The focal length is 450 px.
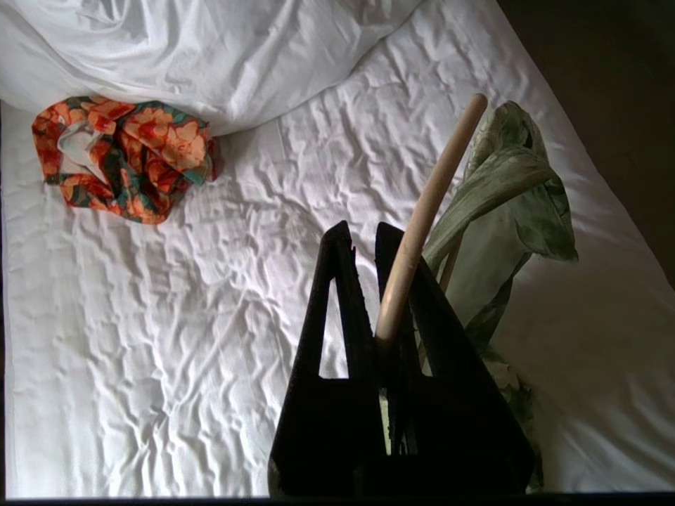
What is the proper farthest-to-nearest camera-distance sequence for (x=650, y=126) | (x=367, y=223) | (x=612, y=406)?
1. (x=650, y=126)
2. (x=367, y=223)
3. (x=612, y=406)

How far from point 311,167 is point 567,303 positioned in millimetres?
494

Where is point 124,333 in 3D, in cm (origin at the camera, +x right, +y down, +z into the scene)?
(-40.4, 15.3, 84.6)

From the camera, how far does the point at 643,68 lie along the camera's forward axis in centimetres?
138.6

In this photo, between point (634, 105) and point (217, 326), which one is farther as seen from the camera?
point (634, 105)

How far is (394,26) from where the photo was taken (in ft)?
2.879

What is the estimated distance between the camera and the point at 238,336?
2.594ft

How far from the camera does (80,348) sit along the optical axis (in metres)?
0.857

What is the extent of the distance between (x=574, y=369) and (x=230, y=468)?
1.796 feet

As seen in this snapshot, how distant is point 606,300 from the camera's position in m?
0.657

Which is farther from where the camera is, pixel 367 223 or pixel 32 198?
pixel 32 198

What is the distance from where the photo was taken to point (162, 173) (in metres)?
0.853

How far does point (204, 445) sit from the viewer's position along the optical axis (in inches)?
29.31

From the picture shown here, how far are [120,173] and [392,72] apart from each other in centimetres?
55.9

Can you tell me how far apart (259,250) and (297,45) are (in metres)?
0.375

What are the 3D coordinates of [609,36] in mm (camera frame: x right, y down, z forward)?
(872, -693, 1449)

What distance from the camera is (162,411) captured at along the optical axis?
2.564 feet

